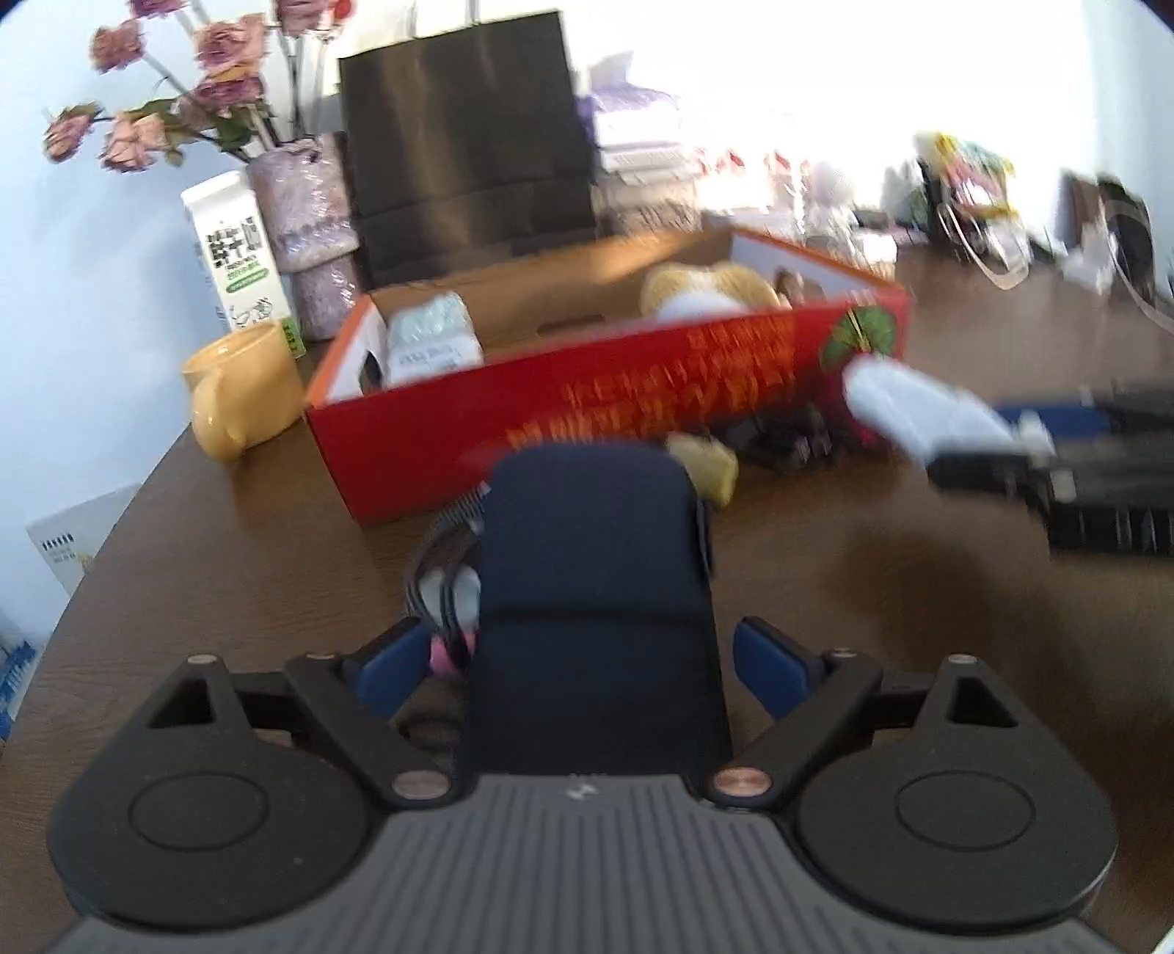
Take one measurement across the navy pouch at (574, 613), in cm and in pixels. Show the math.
Physical size ≈ 6.1 cm
Opposite edges: (479, 616), (712, 610)
Size in pixels = √((712 − 479)² + (616 − 610)²) = 233 px
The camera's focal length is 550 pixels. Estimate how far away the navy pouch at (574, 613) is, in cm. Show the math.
Depth = focal length × physical size ÷ size in pixels = 550 × 6.1 ÷ 233 = 14.4 cm
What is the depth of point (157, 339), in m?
0.605
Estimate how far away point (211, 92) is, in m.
0.317
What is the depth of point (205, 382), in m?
0.314
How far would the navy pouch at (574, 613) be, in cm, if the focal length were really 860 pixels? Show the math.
Depth = focal length × physical size ÷ size in pixels = 860 × 6.1 ÷ 233 = 22.5 cm
